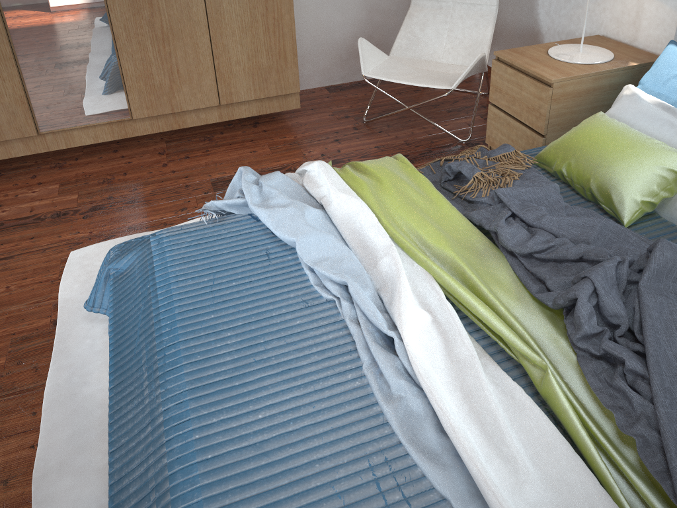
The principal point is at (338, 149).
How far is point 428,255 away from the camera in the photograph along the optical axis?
5.32ft

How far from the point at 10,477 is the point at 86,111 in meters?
1.75

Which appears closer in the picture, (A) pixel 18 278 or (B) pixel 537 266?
(B) pixel 537 266

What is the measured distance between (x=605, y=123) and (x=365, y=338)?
1.22 m

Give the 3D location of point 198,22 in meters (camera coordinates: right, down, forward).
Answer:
(-0.68, -0.62, 2.81)

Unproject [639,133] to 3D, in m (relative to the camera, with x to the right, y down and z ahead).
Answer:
(1.01, -0.05, 1.93)

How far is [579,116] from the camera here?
2.49 meters

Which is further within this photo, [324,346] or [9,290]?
[9,290]

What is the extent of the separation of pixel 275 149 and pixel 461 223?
151 cm

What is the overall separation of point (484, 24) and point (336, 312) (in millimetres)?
2169

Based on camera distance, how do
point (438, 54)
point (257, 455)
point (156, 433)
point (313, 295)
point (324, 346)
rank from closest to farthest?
point (257, 455) → point (156, 433) → point (324, 346) → point (313, 295) → point (438, 54)

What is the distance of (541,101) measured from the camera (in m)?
2.45

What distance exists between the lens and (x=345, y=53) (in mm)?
3798

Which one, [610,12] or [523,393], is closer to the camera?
[523,393]

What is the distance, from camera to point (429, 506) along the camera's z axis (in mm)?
1059

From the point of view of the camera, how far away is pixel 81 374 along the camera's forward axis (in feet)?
5.69

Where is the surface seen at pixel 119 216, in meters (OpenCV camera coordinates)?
(-0.96, 0.30, 2.53)

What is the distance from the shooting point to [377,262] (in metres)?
1.62

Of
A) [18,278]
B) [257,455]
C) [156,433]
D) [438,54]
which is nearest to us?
[257,455]

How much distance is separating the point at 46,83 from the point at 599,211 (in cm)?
243

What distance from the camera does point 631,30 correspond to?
272 centimetres

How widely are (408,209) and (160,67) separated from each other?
1628mm

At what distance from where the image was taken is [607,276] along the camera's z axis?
4.27ft
